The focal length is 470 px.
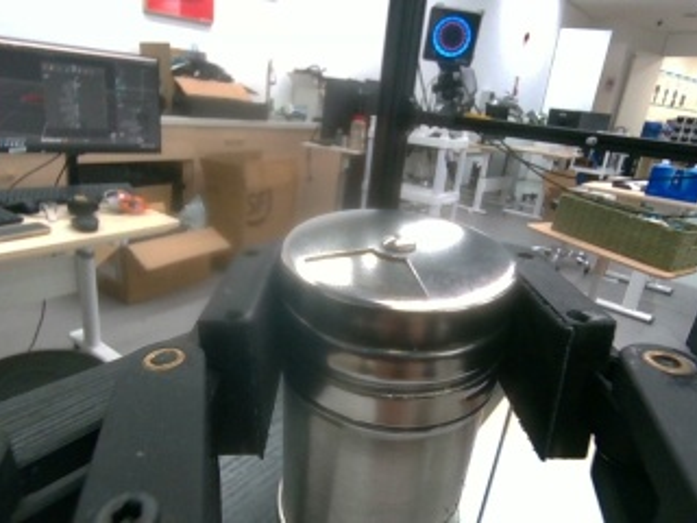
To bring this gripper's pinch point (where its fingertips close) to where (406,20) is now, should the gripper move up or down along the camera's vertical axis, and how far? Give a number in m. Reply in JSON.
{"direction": "up", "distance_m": 0.672}

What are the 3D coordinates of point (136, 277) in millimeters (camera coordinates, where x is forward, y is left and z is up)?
(2207, 1004, -77)

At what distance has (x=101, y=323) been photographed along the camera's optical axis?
2.036 m

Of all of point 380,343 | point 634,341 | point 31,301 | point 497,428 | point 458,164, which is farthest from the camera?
point 458,164

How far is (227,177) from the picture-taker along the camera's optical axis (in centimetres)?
253.9

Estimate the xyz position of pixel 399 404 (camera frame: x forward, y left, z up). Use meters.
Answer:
(0.072, -0.008, -0.022)

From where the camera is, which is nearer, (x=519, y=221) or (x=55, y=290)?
(x=55, y=290)

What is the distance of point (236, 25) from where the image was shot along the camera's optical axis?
10.674ft

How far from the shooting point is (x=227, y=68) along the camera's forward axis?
3.308 m

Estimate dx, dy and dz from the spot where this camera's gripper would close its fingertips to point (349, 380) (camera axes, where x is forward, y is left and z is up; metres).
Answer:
(-0.042, 0.007, -0.010)

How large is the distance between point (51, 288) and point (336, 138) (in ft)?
6.205

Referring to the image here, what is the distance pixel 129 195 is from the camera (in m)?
1.481

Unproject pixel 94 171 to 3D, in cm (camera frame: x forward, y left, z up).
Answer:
(228.5, 124.7, 44.4)

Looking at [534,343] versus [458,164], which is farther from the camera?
[458,164]

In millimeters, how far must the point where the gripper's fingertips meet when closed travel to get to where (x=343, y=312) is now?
46

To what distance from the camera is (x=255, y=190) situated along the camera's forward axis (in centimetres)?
261.1

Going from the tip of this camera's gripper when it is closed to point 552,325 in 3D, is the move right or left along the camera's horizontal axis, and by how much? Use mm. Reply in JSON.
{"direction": "right", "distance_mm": 25}

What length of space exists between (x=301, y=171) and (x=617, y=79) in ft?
13.242

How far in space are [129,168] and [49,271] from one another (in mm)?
985

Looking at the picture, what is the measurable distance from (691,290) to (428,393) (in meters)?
4.117

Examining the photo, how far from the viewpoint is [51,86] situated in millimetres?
1413

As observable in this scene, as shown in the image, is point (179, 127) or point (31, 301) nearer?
point (31, 301)

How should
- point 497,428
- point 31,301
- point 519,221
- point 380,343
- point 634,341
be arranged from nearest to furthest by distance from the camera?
point 380,343, point 497,428, point 31,301, point 634,341, point 519,221

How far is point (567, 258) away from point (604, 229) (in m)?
2.391

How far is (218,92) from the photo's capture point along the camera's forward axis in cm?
284.6

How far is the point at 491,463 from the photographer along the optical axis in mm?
562

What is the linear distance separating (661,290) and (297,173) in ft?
8.593
